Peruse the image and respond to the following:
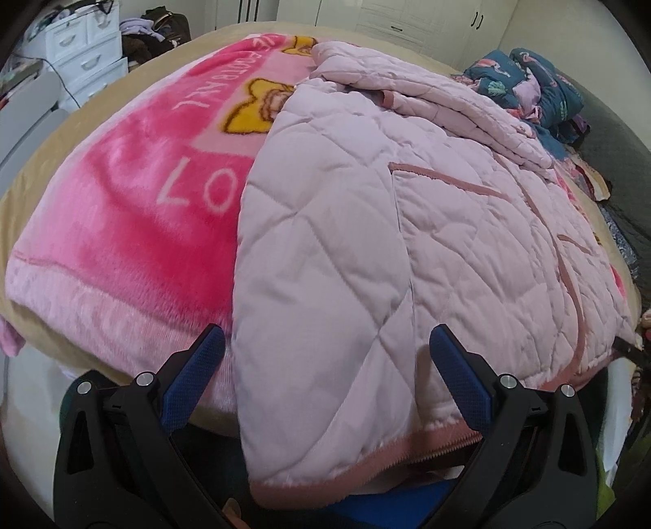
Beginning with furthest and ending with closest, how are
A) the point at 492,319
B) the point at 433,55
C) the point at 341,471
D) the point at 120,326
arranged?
the point at 433,55
the point at 492,319
the point at 120,326
the point at 341,471

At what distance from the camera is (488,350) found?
0.114 m

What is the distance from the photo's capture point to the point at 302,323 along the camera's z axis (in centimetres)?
8.8

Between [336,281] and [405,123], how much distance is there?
0.741ft

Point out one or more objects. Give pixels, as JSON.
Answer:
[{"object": "tan cover", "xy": [40, 163]}]

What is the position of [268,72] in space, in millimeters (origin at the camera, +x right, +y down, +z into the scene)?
(-95, -312, 326)

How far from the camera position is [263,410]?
73mm

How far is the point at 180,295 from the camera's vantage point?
0.111 meters

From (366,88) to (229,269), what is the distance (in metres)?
0.282

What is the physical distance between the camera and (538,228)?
19.6cm

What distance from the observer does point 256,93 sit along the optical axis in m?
0.261

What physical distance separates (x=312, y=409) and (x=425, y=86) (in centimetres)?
35.4

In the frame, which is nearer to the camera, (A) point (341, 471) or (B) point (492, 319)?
(A) point (341, 471)

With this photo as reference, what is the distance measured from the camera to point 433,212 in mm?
153

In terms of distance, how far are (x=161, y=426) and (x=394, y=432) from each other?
9.5 cm

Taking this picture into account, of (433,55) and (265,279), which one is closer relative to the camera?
(265,279)

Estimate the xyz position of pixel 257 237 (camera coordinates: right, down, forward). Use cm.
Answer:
(-3.0, -1.0, 10.8)

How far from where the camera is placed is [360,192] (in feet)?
0.454
